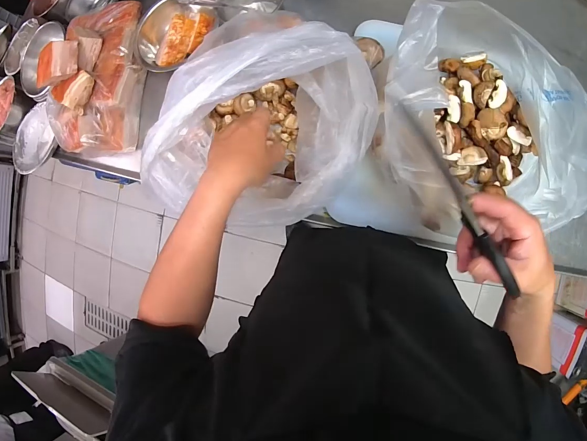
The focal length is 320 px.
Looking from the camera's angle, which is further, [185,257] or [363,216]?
[363,216]

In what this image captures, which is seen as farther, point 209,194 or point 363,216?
point 363,216

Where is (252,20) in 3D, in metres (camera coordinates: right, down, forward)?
(-0.059, -0.277, 0.385)

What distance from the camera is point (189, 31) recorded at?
463mm

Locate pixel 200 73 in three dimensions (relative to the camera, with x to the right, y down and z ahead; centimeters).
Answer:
(-10.0, -15.5, 30.7)

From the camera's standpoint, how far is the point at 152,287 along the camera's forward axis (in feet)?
1.160

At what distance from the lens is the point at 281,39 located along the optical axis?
1.011 feet

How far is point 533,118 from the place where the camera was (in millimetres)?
324

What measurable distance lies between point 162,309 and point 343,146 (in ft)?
0.972

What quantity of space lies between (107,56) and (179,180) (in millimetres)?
279

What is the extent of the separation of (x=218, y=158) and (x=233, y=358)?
23.2 centimetres

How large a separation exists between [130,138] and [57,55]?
0.694 feet

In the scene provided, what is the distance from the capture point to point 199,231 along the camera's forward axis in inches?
14.25

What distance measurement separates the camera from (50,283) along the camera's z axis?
1726mm

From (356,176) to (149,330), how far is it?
1.146 ft

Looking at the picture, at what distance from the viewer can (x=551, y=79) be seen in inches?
10.94

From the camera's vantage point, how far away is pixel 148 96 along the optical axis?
54.8 centimetres

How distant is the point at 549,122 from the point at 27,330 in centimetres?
303.6

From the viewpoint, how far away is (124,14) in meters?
0.446

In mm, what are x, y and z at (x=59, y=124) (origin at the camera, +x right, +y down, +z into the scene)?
(-423, -160, 445)
